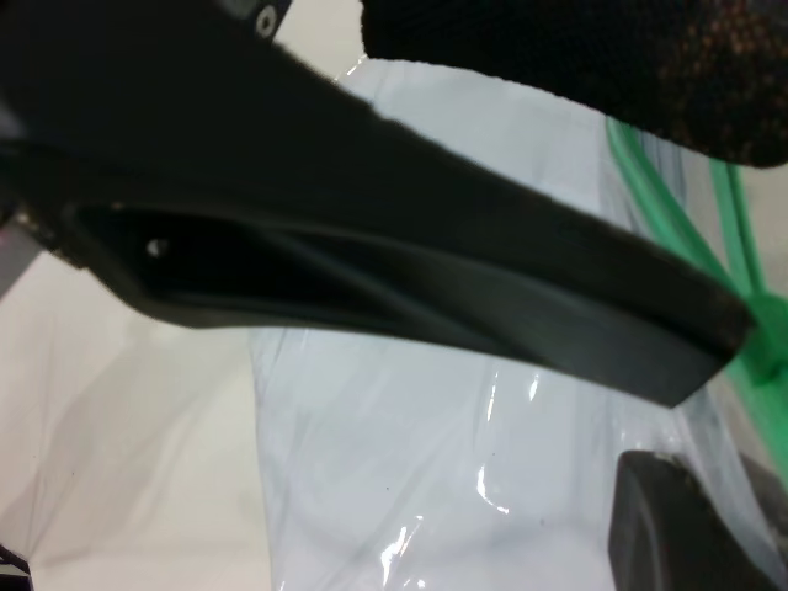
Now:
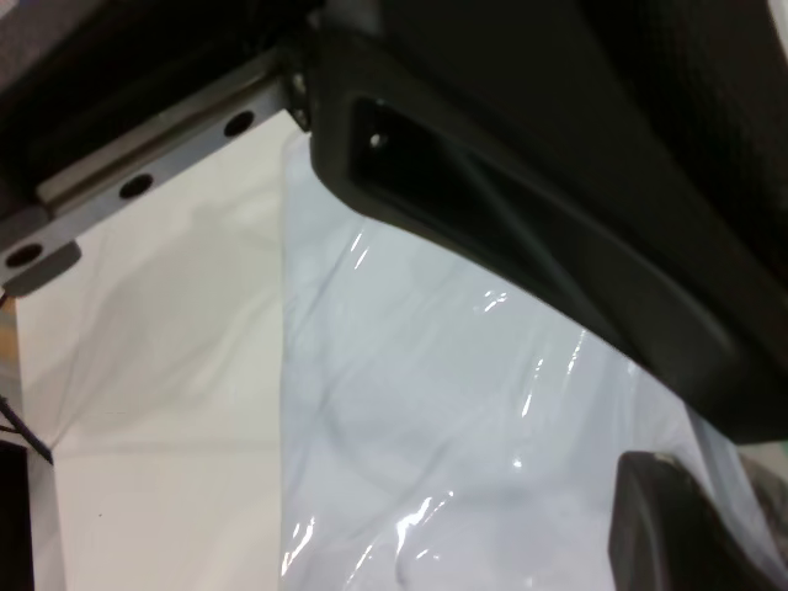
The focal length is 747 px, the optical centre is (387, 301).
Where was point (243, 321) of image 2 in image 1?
[177, 387]
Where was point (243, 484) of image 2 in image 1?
[196, 537]
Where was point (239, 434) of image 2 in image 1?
[187, 491]
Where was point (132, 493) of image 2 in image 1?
[101, 573]
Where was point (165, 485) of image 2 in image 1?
[129, 558]
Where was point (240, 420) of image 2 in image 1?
[186, 479]
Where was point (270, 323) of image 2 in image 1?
[200, 382]
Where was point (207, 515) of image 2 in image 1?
[169, 575]
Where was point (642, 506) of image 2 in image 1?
on the gripper
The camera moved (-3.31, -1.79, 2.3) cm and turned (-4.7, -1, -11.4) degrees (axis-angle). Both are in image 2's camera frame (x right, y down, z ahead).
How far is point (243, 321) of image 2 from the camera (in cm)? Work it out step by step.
In image 1: (177, 387)
Lens distortion: small
Corrected for the turn = (177, 387) rotated by (4.7, 1, 11.4) degrees = (185, 284)
Disparity in x = 185 − 243 = -58 px
Pixels from centre = 185 − 387 = -202 px
Depth = (focal length × move right − pixels from centre × move ahead) / disparity = (747 × (-3.31) − (-202) × 2.3) / (-58) = (-2472.57 − (-464.6)) / (-58) = -2007.97 / (-58) = 34.6 cm
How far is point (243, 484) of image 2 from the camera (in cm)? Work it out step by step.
In image 1: (196, 537)
Lens distortion: small
Corrected for the turn = (196, 537) rotated by (4.7, 1, 11.4) degrees = (178, 431)
Disparity in x = 178 − 243 = -65 px
Pixels from centre = 178 − 387 = -209 px
Depth = (focal length × move right − pixels from centre × move ahead) / disparity = (747 × (-3.31) − (-209) × 2.3) / (-65) = (-2472.57 − (-480.7)) / (-65) = -1991.87 / (-65) = 30.6 cm
